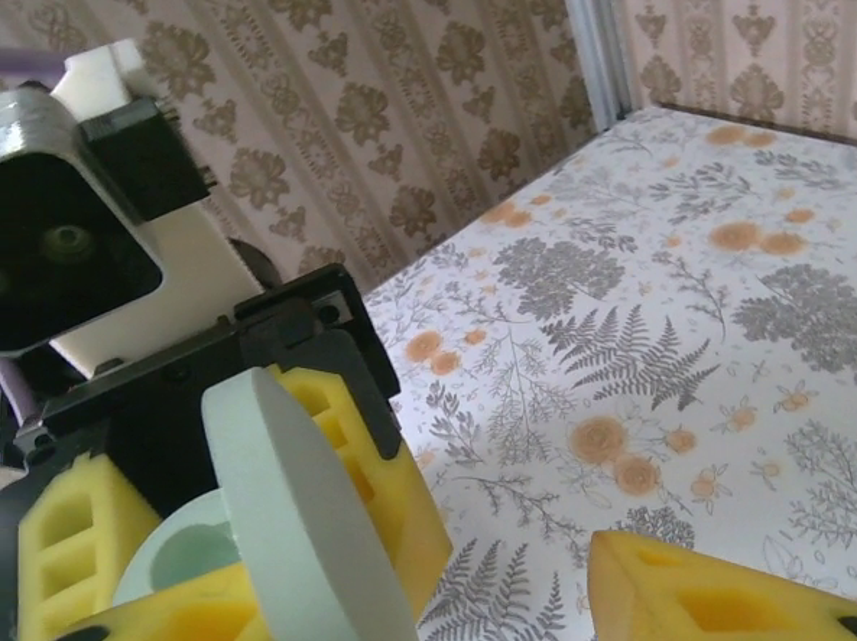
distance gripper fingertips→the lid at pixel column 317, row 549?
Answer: 1.4 in from the fingertips.
